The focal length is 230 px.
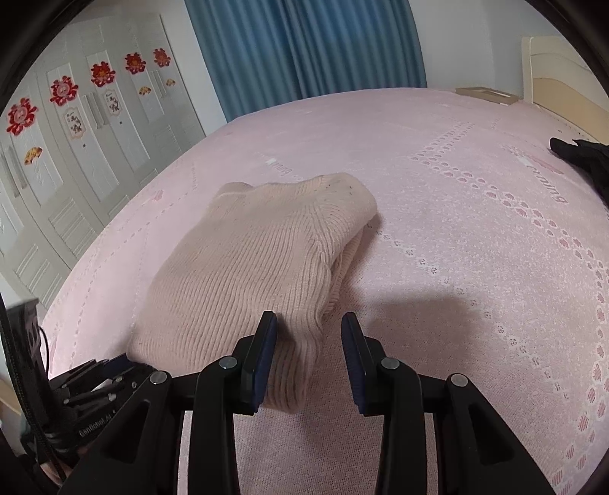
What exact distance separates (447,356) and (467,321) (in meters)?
0.03

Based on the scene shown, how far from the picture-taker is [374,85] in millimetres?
1542

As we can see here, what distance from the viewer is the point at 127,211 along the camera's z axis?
614 mm

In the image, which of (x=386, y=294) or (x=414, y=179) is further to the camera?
(x=414, y=179)

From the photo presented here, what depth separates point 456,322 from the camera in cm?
15.1

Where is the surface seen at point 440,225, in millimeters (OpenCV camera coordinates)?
(144, -37, 227)

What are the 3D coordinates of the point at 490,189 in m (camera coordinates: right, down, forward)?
(0.256, -0.099, 0.249)

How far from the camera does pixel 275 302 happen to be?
14.3cm

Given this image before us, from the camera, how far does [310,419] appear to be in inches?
5.01

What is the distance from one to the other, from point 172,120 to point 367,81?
179.8cm

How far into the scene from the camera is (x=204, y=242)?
22.0 centimetres

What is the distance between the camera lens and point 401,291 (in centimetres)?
18.4

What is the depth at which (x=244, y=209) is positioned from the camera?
256 mm

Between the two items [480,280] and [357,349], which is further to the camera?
[480,280]

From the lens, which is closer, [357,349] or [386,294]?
[357,349]

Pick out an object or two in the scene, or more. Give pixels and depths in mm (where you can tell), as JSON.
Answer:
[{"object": "pink bedspread", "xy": [476, 266], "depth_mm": 178}, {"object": "folded beige knit sweater", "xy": [259, 262], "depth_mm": 171}, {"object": "white wardrobe doors", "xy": [76, 152]}]

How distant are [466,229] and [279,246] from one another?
19.9 cm

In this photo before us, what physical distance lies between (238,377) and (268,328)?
31mm
